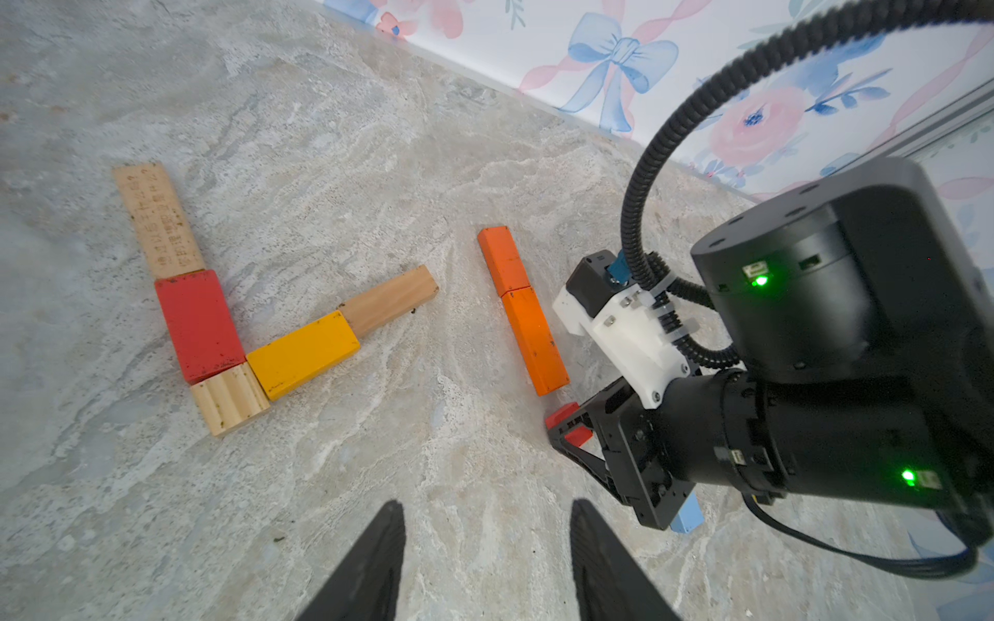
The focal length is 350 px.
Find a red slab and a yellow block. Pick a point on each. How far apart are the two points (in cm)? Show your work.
Red slab: at (191, 296), depth ≈ 20.7 cm
Yellow block: at (295, 358), depth ≈ 21.9 cm
Offset across the image ≈ 6.6 cm
Depth offset = 21.9 - 20.7 = 1.2 cm
Distance = sqrt(offset across the image^2 + depth offset^2) = sqrt(6.6^2 + 1.2^2) = 6.7 cm
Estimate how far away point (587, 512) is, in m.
0.086
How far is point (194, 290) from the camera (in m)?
0.208
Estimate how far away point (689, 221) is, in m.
0.508
